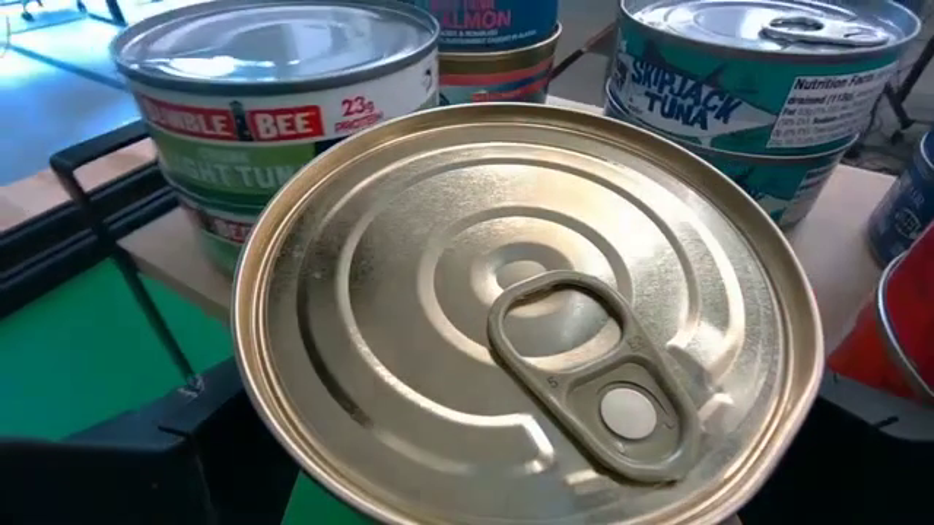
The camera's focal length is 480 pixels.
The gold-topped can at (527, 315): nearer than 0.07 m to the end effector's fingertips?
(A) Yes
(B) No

A

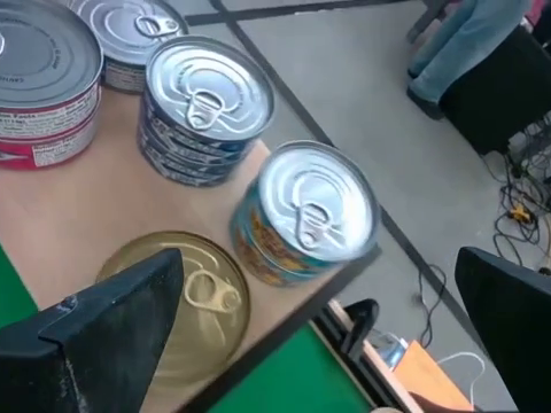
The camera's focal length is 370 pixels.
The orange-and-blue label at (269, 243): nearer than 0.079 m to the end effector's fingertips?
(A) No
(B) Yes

A

